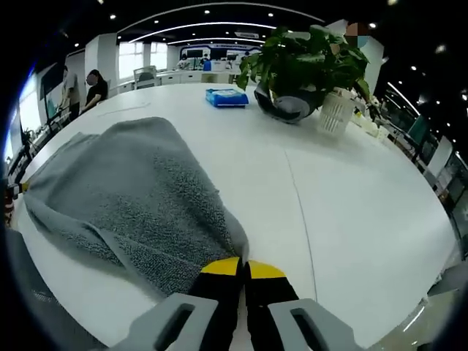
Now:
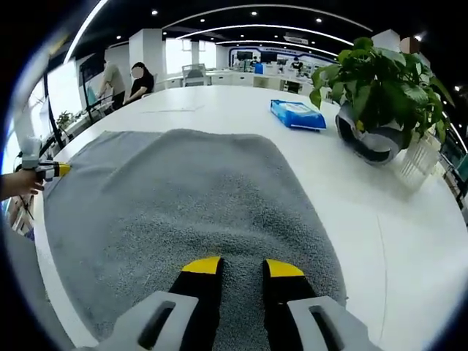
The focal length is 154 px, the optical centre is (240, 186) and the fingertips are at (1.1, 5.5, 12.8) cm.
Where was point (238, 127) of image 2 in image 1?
[175, 115]
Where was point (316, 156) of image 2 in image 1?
[239, 126]
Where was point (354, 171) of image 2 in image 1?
[273, 132]
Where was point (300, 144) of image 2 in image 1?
[225, 119]
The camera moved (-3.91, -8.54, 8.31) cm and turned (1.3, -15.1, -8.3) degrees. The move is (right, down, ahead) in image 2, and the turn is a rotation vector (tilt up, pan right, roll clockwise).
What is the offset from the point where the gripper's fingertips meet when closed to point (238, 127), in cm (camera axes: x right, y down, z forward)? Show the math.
Match in image 1: (175, 115)
Lens distortion: too large to triangulate
Depth ≈ 31.9 cm
Right of the camera ≈ -0.4 cm
Down from the camera ≈ -12.9 cm
Offset = (right, down, depth) - fingertips = (-0.4, -12.9, 31.9) - (1.1, 5.5, 12.8) = (-1.5, -18.4, 19.1) cm
If I closed now, would that point be between the fingertips? no
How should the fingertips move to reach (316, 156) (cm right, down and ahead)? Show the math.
Match in image 1: (239, 126)
Lens distortion: too large to triangulate
Depth ≈ 24.8 cm
Right of the camera ≈ 13.5 cm
Down from the camera ≈ -5.5 cm
Offset = (right, down, depth) - fingertips = (13.5, -5.5, 24.8) - (1.1, 5.5, 12.8) = (12.4, -11.0, 12.0) cm
If I closed now, would that point be between the fingertips? no
